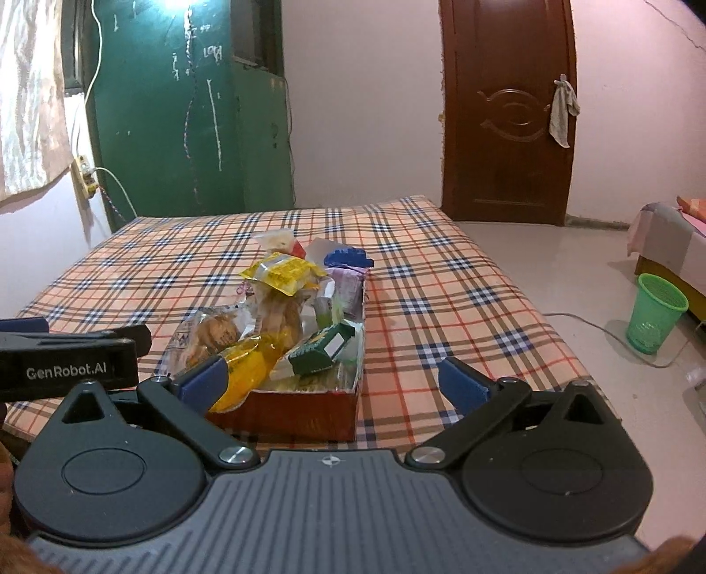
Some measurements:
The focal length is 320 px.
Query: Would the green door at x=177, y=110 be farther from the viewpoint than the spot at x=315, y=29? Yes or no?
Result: No.
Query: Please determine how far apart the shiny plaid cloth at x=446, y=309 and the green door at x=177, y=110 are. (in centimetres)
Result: 98 centimetres
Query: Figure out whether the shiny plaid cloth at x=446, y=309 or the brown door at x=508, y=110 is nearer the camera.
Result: The shiny plaid cloth is closest.
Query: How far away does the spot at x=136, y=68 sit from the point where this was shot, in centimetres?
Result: Approximately 78 centimetres.
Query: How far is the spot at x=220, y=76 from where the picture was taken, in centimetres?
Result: 81 centimetres, roughly.
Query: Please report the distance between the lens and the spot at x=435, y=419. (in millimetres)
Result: Its depth is about 257 millimetres.
